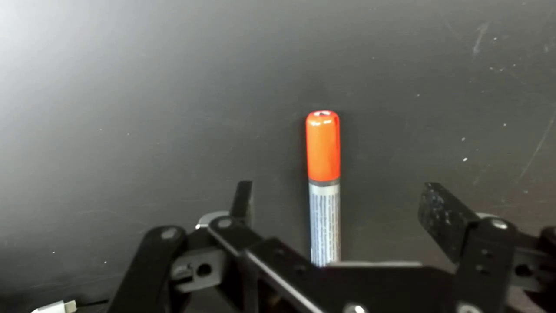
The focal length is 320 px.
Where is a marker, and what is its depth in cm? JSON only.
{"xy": [323, 121], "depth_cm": 17.2}
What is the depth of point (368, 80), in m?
0.174
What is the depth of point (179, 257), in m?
0.101
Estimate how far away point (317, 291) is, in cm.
7.5
